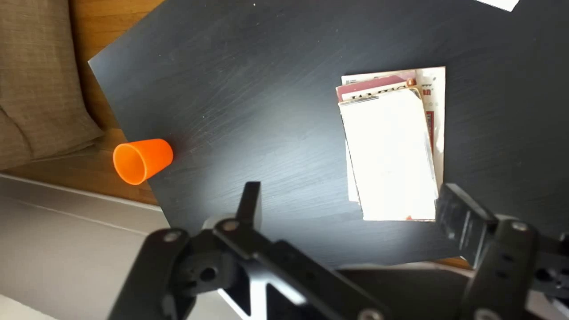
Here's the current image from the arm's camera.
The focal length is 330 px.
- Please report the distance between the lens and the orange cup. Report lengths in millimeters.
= 591
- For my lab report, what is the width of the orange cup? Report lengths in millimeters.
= 74
